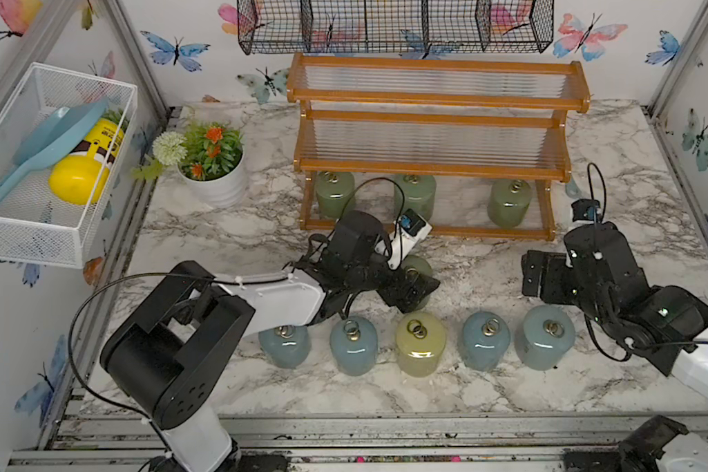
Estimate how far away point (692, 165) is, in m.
1.144
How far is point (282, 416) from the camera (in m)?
0.827
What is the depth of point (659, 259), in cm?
99.2
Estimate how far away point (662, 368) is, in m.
0.550
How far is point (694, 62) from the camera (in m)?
1.126
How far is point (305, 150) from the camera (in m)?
0.969
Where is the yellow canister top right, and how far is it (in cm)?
(421, 338), 80.1 cm
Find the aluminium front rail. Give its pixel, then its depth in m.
(427, 466), 0.774 m
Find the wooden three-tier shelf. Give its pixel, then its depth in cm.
(479, 147), 116.5 cm
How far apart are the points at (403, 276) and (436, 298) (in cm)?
16.8
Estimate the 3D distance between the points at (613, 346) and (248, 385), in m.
0.613
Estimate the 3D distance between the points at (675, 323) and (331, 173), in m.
0.615
